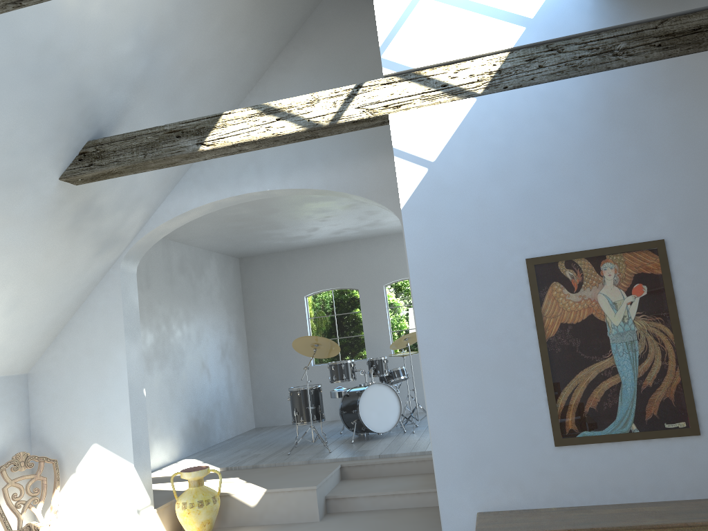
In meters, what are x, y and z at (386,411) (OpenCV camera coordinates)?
(0.42, 1.85, 7.77)

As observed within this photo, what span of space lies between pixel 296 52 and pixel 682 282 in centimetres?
361

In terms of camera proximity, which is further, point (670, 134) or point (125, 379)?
point (125, 379)

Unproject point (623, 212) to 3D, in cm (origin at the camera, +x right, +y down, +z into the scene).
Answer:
(150, -29, 340)

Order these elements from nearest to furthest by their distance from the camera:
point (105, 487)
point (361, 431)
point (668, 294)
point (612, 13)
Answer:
point (668, 294) → point (612, 13) → point (105, 487) → point (361, 431)

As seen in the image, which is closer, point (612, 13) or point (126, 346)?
point (612, 13)

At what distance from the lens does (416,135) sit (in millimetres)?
3712

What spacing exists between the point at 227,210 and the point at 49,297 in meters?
2.53

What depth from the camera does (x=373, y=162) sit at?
5079 mm

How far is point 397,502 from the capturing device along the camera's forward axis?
226 inches

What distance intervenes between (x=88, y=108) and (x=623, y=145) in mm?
3340

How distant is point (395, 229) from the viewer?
9.85 metres

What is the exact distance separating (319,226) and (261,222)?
1.04 meters

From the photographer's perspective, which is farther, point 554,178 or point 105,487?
point 105,487

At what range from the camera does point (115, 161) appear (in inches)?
165

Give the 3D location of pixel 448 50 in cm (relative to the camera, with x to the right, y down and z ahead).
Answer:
(57, -130, 372)

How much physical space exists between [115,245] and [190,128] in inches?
69.9

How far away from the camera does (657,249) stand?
11.0ft

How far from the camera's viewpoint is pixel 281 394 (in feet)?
34.2

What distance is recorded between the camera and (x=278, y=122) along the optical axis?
3.94m

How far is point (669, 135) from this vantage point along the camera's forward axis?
3.39 m

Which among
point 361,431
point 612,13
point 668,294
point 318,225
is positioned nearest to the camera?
point 668,294

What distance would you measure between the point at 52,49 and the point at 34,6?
0.30 metres
